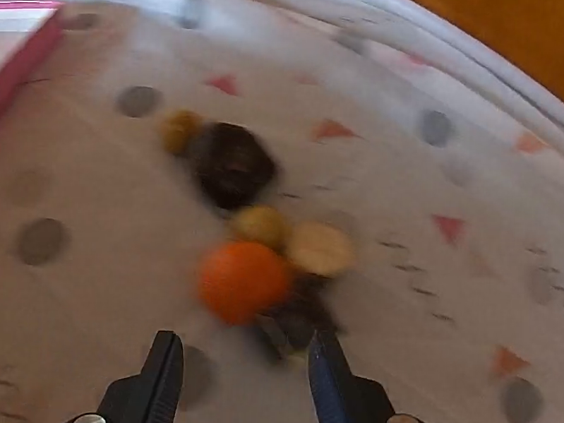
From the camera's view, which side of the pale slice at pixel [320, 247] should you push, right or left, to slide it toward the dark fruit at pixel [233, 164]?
right
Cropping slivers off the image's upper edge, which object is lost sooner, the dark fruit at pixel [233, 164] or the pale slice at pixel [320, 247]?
the dark fruit
